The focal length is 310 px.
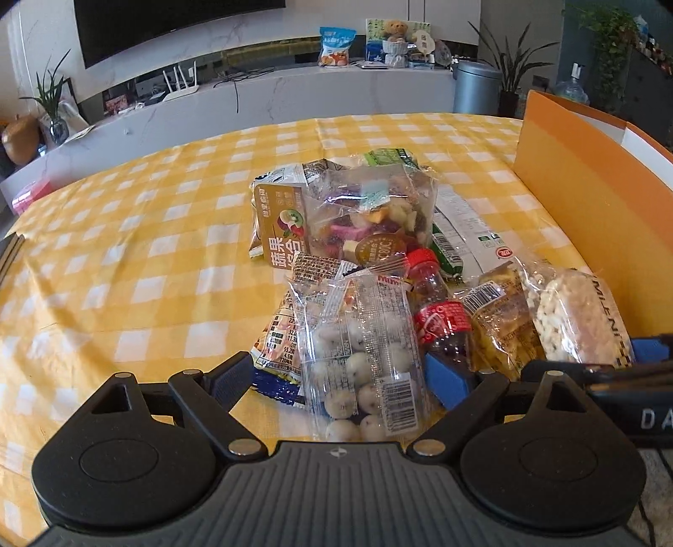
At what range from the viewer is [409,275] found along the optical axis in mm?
179

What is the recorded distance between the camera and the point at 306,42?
133.0cm

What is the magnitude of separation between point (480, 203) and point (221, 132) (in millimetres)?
1507

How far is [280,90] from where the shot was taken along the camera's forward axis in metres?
1.309

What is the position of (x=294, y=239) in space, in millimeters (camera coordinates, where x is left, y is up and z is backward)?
(31, 28, -212)

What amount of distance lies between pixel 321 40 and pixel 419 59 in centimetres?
53.8

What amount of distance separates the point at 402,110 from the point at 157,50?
1425 mm

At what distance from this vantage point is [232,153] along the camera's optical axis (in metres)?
0.385

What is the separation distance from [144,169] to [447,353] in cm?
47.4

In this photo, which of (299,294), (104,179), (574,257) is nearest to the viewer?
(299,294)

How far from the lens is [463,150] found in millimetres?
371

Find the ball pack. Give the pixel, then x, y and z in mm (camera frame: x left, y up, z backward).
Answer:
(362, 349), at (-11, -33, -145)

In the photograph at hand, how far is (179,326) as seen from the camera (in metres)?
0.197

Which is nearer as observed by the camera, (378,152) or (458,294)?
(458,294)

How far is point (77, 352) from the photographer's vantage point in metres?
0.173

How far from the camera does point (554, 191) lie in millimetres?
260

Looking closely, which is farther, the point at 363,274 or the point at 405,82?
the point at 405,82

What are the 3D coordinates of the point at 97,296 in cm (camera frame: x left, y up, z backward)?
(21.5, -1.4, -21.8)
